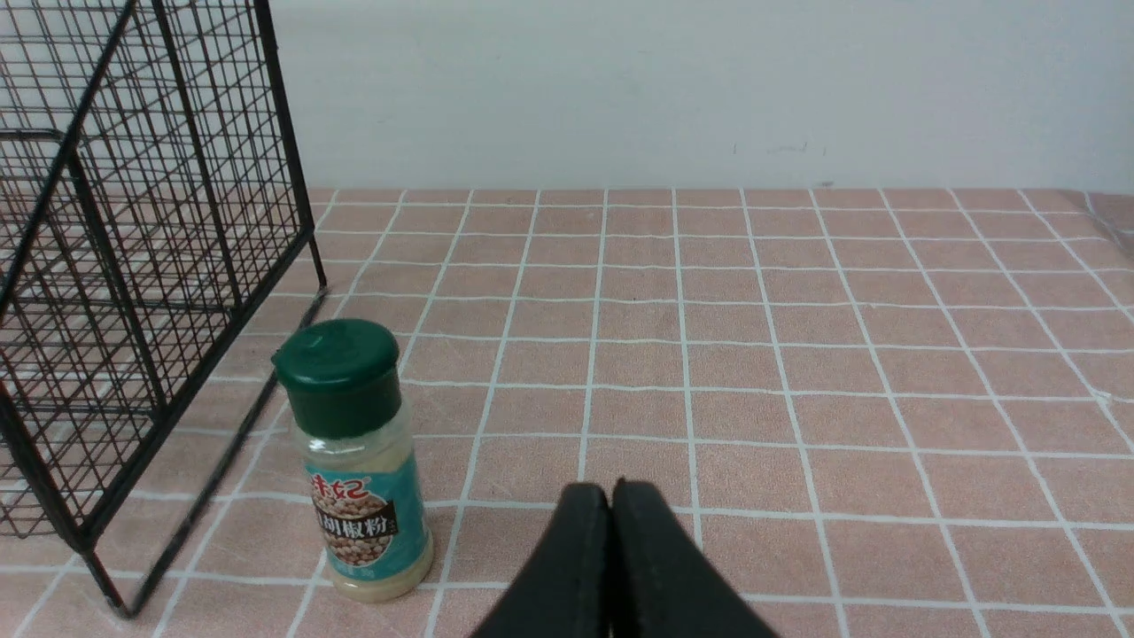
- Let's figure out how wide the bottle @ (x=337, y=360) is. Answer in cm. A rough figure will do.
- about 3 centimeters
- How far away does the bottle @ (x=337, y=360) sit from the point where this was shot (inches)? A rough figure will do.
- about 10 inches
